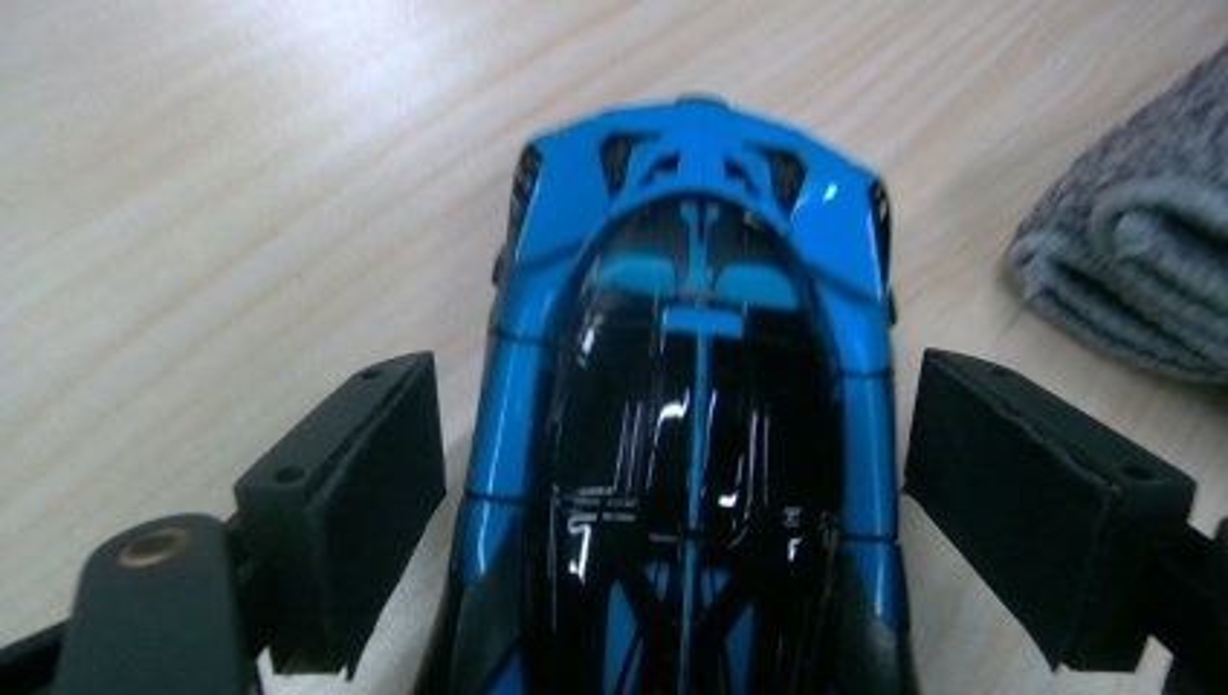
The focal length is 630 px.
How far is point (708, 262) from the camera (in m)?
0.103
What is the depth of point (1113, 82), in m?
0.158
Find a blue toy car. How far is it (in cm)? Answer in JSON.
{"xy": [676, 551], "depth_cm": 7.3}
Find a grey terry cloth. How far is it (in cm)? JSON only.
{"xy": [1119, 250], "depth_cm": 10.9}
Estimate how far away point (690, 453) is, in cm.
7.1
